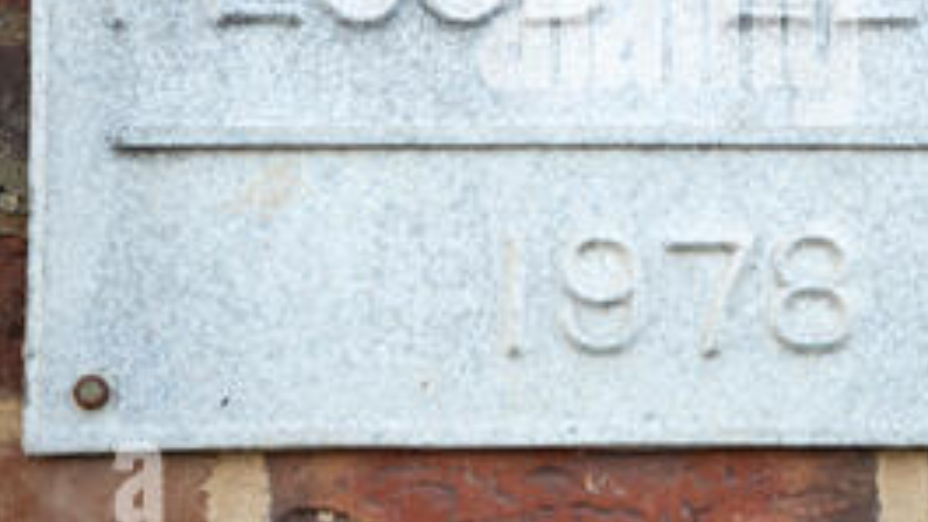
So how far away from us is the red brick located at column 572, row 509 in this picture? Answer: around 86.6 cm
